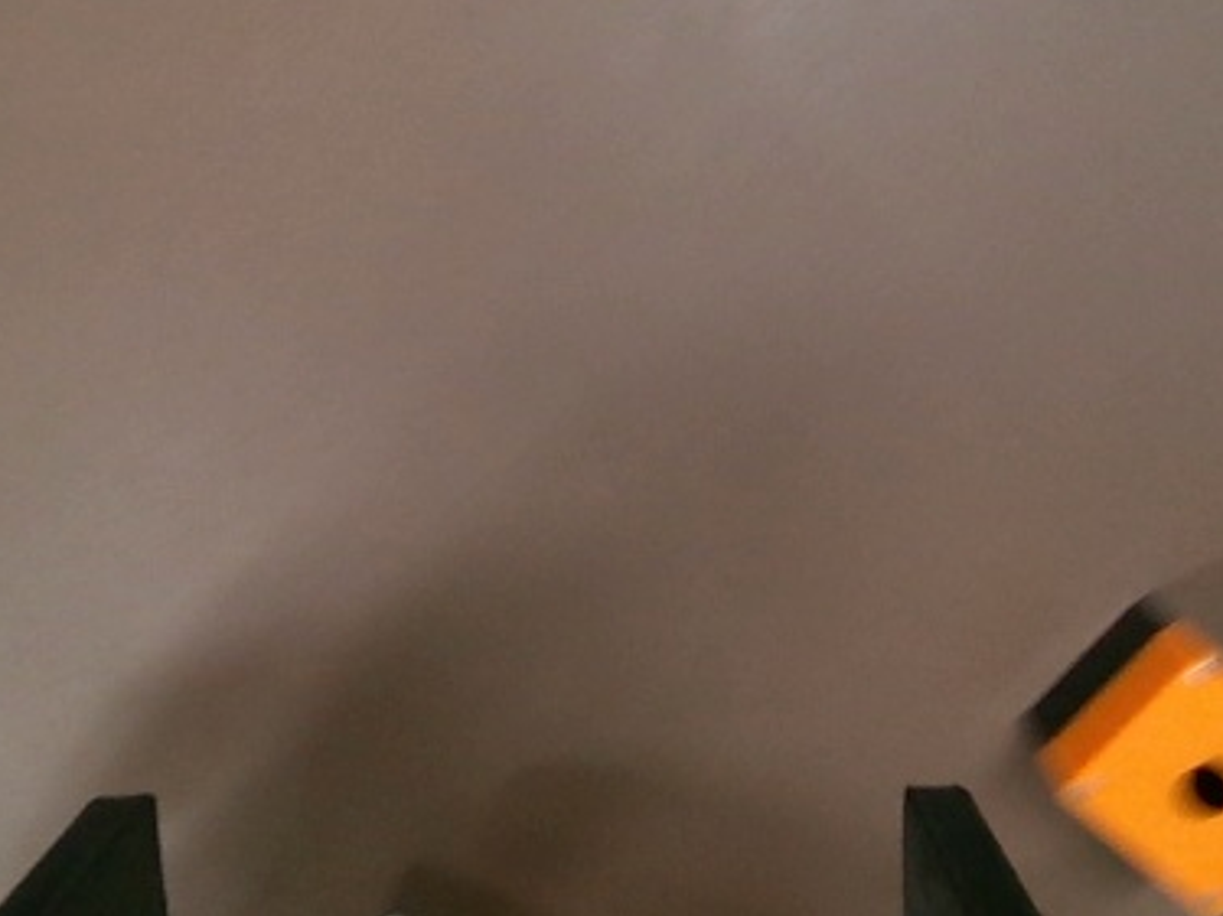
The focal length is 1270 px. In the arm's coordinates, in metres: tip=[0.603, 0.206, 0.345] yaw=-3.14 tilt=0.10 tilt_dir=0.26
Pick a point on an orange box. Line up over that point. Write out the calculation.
Orange box: at (1185, 764)
Spot straight below the gripper: (664, 379)
Error right in the image: about 0.195 m
Error up in the image: about -0.133 m
Image right, in the arm's axes = (cos(yaw), sin(yaw)) = (cos(-3.14), sin(-3.14)) = (-1.000, -0.002)
Image up, in the arm's axes = (-sin(yaw), cos(yaw)) = (0.002, -1.000)
Move = error right * image right + error up * image up = 0.195 * (-1.000, -0.002) + (-0.133) * (0.002, -1.000) = (-0.195, 0.133) m
New position = tip + move = (0.603, 0.206) + (-0.195, 0.133) = (0.408, 0.339) m
Length of the move = sqrt((-0.195)^2 + 0.133^2) = 0.236 m
Lined up before the move (within 0.02 m)? 0.236 >= 0.02, so no
